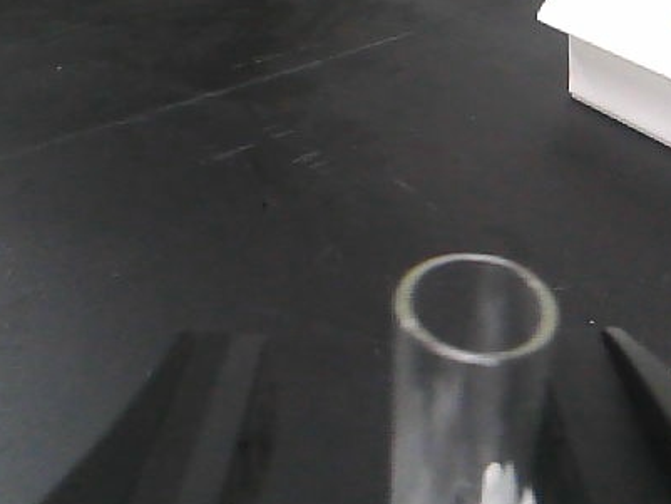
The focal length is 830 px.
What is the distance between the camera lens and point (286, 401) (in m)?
0.345

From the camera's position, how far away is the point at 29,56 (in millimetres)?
611

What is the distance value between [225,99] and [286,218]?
0.483 ft

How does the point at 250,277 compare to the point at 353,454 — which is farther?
the point at 250,277

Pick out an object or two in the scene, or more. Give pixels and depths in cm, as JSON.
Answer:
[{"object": "test tube", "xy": [476, 379], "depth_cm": 9.7}]

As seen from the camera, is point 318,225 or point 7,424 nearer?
point 7,424

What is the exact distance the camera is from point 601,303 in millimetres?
388

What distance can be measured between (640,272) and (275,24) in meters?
0.381

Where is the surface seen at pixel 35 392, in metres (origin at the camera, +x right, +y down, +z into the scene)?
(-0.119, 0.055, 0.351)

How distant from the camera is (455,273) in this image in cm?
11.4

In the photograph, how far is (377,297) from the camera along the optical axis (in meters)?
0.395

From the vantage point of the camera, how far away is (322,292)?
39.8 cm

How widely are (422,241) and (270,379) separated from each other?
0.118m

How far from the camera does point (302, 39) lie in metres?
0.640

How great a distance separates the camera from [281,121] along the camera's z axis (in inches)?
20.98

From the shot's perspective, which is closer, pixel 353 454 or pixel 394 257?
pixel 353 454

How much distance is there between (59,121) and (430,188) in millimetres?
240

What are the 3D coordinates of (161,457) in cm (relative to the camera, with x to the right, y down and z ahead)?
(-1.7, 2.0, 8.6)
